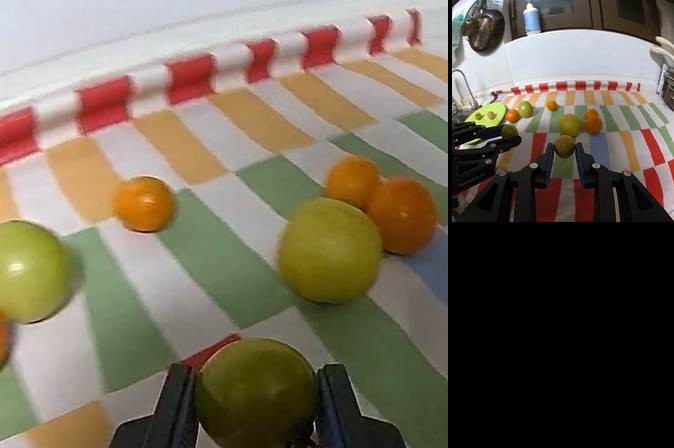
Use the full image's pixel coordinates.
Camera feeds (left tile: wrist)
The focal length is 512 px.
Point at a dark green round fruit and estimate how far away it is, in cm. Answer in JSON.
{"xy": [256, 406], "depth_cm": 10.7}
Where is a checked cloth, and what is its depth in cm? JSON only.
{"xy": [179, 267], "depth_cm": 27.0}
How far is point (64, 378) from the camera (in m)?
0.217
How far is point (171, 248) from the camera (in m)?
0.281
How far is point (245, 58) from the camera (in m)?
0.414
